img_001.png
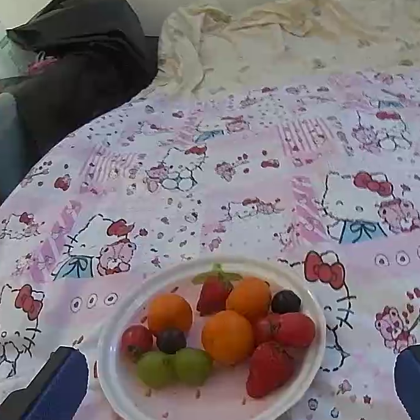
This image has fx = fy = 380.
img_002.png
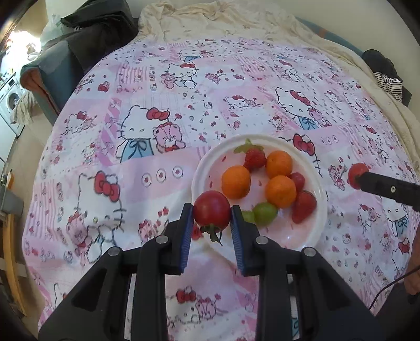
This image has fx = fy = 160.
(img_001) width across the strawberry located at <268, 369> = 0.03 metres
